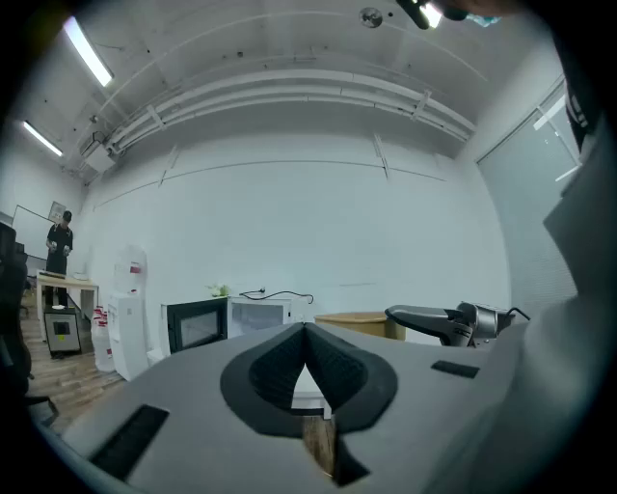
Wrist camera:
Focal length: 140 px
**Can you tell how far the spot at pixel column 319, row 170 is from the camera?**
138 centimeters

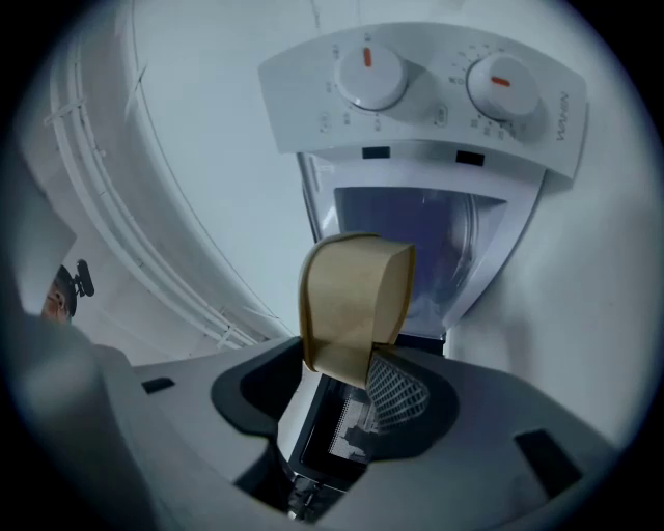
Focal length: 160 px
**Can you tell how far the spot at pixel column 191, row 296 is from the camera?**
149 centimeters

